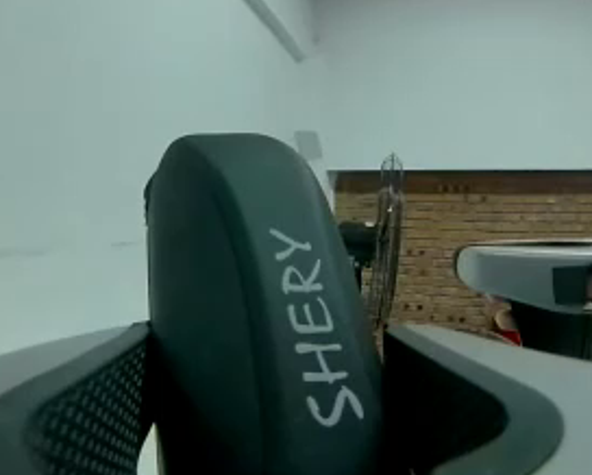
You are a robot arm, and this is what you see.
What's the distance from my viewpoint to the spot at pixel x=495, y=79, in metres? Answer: The spot at pixel x=495, y=79 lies at roughly 1.640 metres from the camera.
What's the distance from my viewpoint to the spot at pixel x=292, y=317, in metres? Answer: The spot at pixel x=292, y=317 lies at roughly 0.098 metres from the camera.
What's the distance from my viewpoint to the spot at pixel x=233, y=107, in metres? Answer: The spot at pixel x=233, y=107 lies at roughly 1.219 metres from the camera.
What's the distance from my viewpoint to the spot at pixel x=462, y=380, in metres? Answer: The spot at pixel x=462, y=380 lies at roughly 0.088 metres from the camera.
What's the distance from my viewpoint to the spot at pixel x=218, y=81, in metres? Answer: The spot at pixel x=218, y=81 lies at roughly 1.101 metres from the camera.
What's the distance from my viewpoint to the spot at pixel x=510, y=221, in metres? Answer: The spot at pixel x=510, y=221 lies at roughly 1.853 metres from the camera.
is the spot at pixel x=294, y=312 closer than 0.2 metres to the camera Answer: yes
